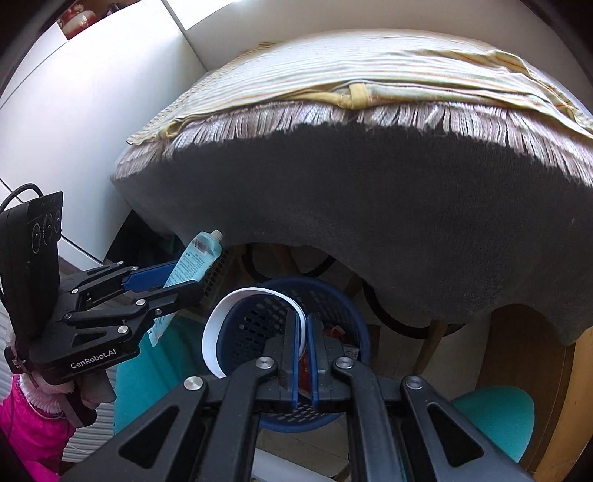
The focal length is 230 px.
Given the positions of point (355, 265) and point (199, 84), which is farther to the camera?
point (199, 84)

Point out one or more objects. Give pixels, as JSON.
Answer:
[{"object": "blue basket", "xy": [259, 322]}, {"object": "white silicone wristband", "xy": [222, 315]}, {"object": "pink sleeve", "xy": [33, 426]}]

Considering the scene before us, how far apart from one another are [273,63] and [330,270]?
586mm

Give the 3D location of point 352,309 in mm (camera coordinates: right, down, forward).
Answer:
(83, 80, 335)

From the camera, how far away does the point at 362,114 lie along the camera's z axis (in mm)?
95

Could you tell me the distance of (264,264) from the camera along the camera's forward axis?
0.775 metres

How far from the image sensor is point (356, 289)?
0.614 m

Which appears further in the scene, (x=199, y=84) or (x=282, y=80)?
(x=199, y=84)

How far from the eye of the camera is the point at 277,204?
0.702ft

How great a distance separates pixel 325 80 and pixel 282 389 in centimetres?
16.2

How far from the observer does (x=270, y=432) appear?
0.611 m

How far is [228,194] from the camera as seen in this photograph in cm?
22.1

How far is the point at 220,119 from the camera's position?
0.476 feet

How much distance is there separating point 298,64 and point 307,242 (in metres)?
0.207

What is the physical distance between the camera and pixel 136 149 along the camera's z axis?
25.6 centimetres

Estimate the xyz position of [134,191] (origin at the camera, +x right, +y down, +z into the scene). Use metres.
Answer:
(-0.258, -0.103, 0.283)

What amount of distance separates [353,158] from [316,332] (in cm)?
9.5

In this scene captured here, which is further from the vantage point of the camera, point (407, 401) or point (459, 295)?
point (459, 295)
